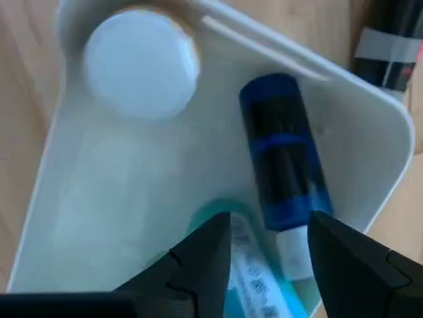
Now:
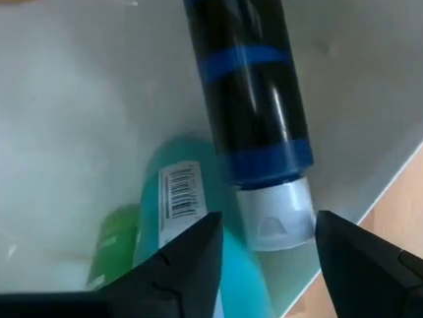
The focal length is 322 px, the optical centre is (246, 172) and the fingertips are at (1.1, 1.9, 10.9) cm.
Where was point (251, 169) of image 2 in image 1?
[284, 215]
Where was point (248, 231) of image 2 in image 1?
[283, 264]
